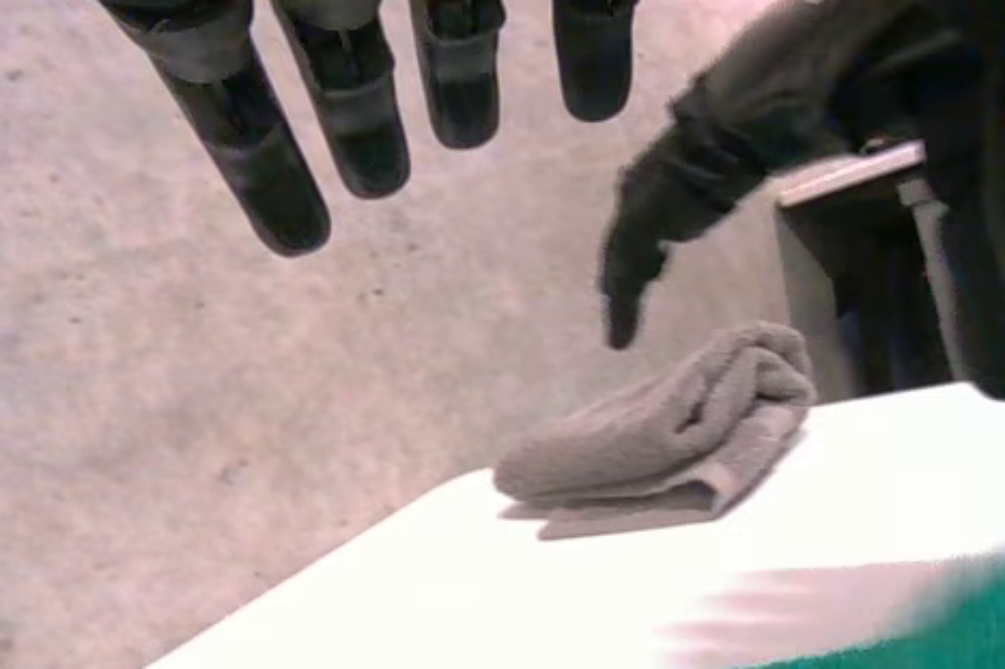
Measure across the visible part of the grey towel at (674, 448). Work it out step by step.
Physical size ≈ 20.9 cm
Endpoints: (550, 514), (811, 376)
Apparent size = √((811 - 550)² + (514 - 376)²) = 295 px
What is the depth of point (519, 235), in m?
1.050
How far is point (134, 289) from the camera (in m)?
0.677
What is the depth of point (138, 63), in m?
0.702
